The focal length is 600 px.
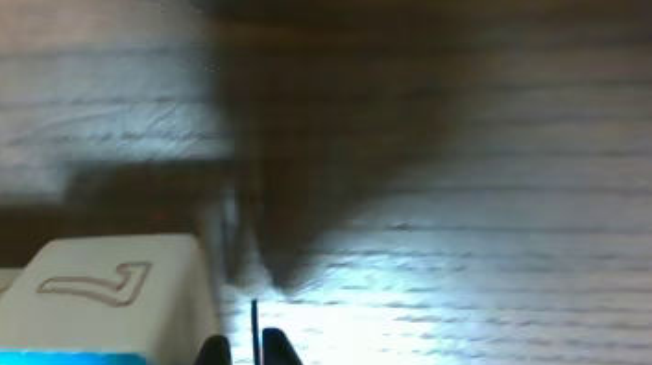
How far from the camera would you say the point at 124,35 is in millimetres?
86

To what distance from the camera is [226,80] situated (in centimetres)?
8.9

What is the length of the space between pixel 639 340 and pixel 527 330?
0.68 inches

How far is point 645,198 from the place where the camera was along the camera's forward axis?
3.76 inches

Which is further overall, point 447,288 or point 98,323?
point 447,288

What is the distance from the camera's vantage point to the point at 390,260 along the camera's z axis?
0.102 m

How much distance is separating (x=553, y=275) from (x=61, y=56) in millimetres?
85

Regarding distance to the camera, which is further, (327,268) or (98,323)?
(327,268)

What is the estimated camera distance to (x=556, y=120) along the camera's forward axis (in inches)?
3.57

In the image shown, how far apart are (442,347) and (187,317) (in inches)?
1.76

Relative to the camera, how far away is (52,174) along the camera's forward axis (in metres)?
0.097

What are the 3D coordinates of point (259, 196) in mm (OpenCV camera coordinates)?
(-11, 2, 97)

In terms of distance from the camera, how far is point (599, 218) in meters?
0.097

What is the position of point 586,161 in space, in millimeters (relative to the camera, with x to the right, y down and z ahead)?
(37, -3, 93)

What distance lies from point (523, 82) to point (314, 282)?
0.150 ft

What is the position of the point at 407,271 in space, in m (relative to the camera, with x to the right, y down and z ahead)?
(0.013, 0.015, 0.102)

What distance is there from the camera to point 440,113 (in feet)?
0.297

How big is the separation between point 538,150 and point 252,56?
44mm

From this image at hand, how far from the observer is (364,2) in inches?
3.32
